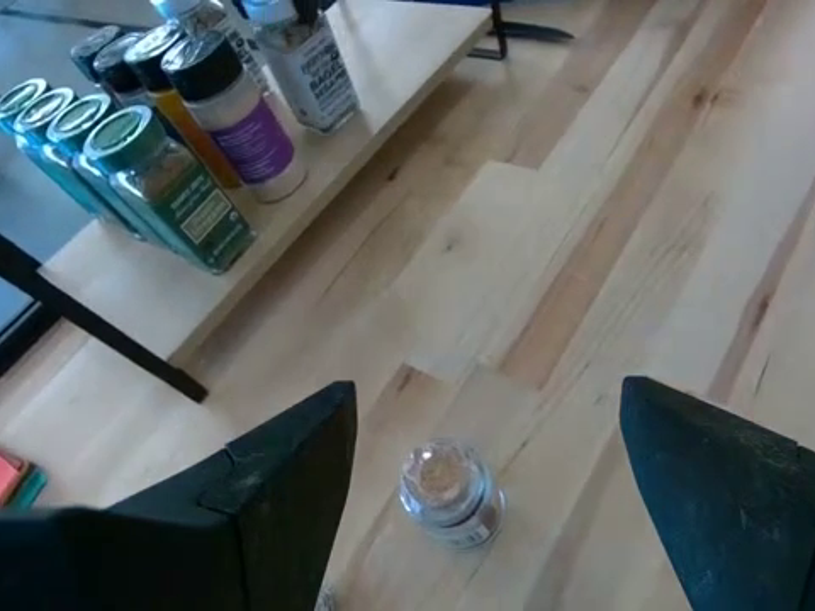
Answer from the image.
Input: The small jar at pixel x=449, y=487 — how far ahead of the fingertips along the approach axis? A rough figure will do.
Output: 0.10m
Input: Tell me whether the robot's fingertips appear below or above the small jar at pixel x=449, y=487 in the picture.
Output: above
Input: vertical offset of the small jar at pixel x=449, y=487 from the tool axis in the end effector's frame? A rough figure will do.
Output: down: 0.10m
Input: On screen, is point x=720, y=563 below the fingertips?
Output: yes
